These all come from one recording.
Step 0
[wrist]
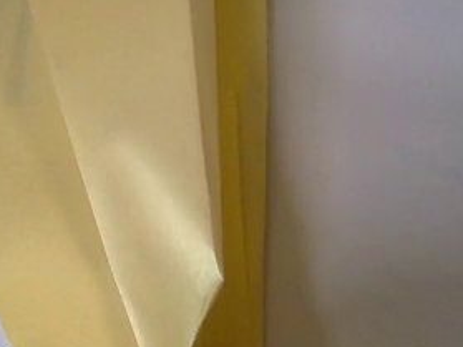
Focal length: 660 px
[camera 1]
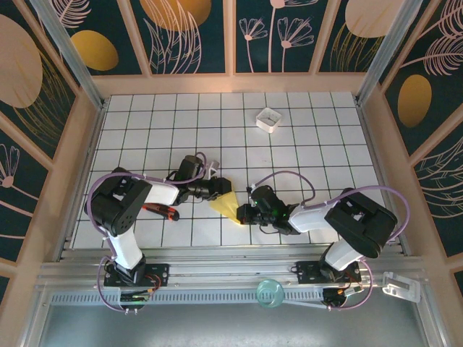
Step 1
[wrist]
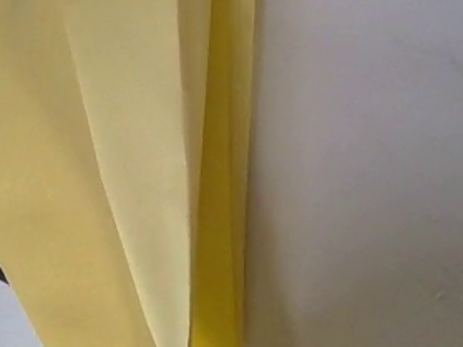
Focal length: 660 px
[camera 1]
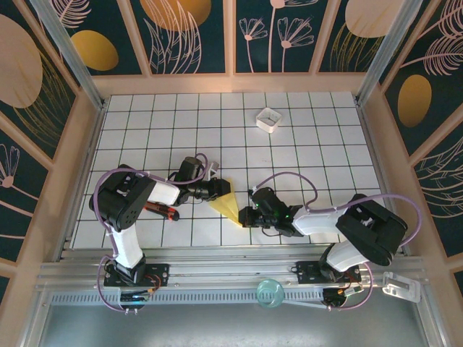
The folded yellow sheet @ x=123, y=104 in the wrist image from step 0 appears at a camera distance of 9.3 centimeters.
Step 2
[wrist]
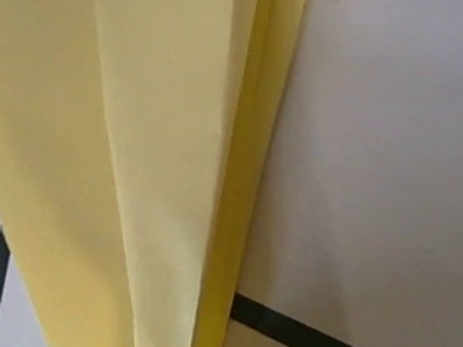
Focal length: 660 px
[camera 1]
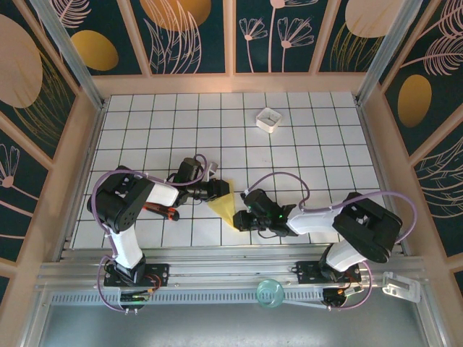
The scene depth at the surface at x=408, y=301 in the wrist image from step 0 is 7.9 centimeters.
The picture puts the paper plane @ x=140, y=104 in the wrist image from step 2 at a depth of 10.0 centimeters.
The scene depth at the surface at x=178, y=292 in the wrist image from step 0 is 8.9 centimeters.
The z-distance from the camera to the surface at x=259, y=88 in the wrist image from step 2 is 9.0 centimeters.
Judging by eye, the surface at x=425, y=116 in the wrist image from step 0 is 7.9 centimeters from the camera.
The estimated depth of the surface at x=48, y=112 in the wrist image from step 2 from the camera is 11.2 centimeters.
